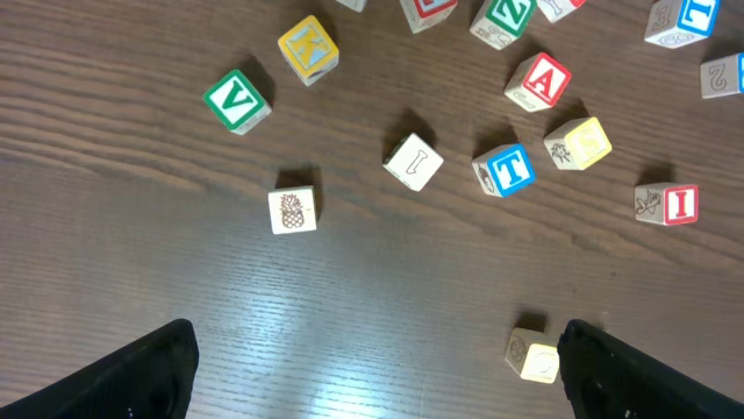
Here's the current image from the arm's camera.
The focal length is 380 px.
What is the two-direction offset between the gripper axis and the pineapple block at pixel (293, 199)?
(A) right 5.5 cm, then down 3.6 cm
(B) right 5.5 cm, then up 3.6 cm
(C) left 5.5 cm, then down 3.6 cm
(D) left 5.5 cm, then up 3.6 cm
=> C
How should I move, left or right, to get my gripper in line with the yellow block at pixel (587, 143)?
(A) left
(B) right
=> B
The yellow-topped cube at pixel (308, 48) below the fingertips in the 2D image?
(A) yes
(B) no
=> B
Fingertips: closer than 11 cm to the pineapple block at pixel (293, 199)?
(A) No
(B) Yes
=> A
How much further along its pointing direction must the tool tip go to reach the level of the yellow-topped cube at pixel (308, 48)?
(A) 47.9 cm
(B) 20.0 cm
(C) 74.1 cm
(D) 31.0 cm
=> B
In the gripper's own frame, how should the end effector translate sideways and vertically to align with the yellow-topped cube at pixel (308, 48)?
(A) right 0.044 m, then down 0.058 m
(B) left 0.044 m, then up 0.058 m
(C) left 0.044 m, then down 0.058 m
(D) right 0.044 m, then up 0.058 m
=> B
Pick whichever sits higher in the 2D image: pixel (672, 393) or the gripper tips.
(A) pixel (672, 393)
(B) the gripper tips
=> B
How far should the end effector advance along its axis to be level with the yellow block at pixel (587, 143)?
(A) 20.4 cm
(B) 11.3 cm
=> A
